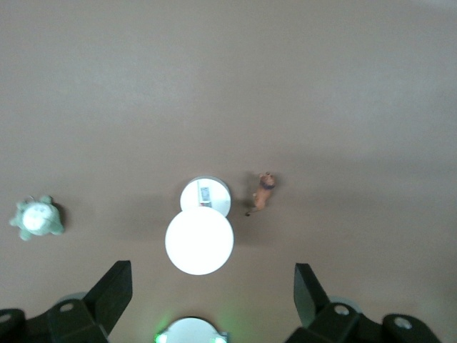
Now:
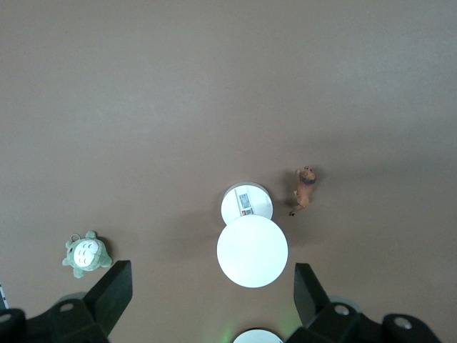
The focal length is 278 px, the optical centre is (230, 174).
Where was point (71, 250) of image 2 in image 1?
[22, 211]
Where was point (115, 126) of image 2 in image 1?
[91, 96]
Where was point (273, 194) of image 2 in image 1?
[234, 192]
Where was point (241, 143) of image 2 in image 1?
[212, 138]
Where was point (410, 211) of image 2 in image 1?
[353, 231]
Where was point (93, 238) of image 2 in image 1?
[48, 203]
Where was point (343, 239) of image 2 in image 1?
[290, 246]
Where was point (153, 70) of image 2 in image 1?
[139, 49]
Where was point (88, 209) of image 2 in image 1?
[47, 173]
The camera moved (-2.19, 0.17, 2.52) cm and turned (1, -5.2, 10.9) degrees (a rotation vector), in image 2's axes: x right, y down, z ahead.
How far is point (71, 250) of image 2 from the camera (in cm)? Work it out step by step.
In image 1: (22, 211)
Lens distortion: small
With the camera's turn undone = (22, 211) rotated by (-1, 5.2, -10.9) degrees = (69, 248)
Disparity in x = 69 - 71 = -2 px, too small to triangulate
Depth ≈ 67.9 cm
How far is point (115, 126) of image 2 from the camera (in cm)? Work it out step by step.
In image 1: (91, 96)
Lens distortion: small
With the camera's turn undone = (91, 96) rotated by (-1, 5.2, -10.9) degrees = (111, 128)
Disparity in x = 111 - 115 = -4 px, too small to triangulate
Depth ≈ 63.7 cm
